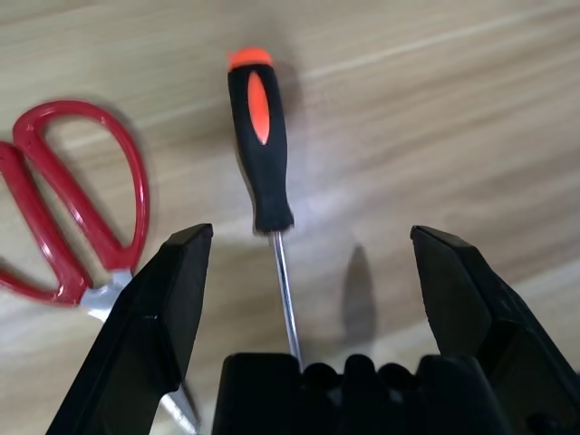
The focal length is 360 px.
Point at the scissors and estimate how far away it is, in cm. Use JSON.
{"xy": [120, 258], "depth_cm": 16.6}
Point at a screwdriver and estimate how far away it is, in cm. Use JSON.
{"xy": [252, 83], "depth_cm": 15.5}
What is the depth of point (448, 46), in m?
0.187
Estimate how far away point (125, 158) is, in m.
0.172
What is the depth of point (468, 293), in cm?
8.8
